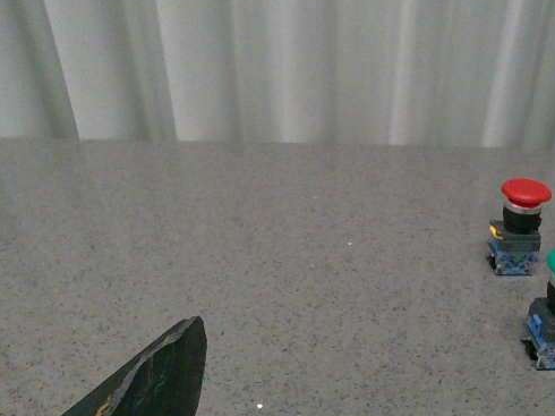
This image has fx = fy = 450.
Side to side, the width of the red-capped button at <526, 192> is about 37 mm.
